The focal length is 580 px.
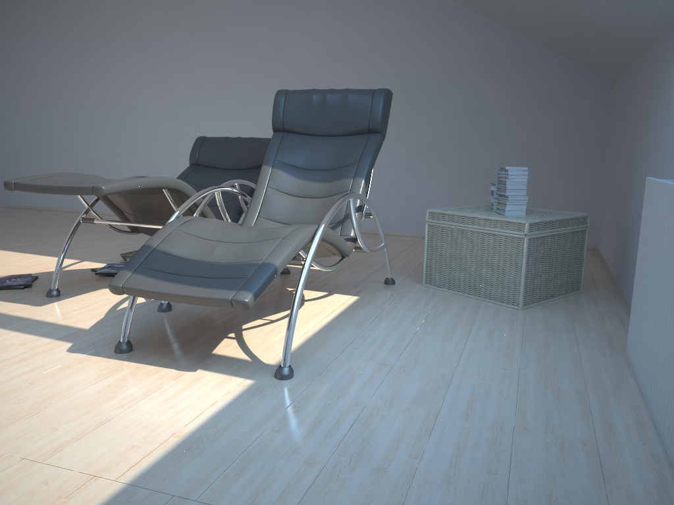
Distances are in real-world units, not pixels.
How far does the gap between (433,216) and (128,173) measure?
14.9ft

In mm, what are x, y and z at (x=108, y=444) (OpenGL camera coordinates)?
(-686, -577, -1755)

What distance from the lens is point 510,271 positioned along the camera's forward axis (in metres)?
3.36

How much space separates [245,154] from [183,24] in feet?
9.36

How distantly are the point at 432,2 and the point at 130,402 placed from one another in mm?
4833

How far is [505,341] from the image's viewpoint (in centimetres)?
278

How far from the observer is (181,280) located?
7.48 ft

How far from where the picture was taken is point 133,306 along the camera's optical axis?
255cm

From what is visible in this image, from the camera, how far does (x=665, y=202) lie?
2.08m

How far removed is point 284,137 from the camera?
12.0 feet

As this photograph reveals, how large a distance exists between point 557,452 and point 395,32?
189 inches

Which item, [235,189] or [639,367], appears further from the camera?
[235,189]

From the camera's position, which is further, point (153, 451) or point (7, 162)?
point (7, 162)

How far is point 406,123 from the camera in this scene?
5.82m

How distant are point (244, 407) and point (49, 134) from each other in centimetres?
650

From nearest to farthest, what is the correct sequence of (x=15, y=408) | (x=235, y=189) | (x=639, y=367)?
(x=15, y=408) → (x=639, y=367) → (x=235, y=189)

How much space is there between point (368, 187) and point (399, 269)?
43.0 inches

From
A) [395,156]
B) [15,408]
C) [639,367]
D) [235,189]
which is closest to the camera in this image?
[15,408]

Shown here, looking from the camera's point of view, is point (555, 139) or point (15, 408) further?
point (555, 139)

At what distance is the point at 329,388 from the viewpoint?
2.20 metres

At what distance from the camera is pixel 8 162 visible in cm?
757

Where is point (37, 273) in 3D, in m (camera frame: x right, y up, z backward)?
(-2.03, -0.14, -3.96)

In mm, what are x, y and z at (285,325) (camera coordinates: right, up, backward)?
(-261, -368, -2954)
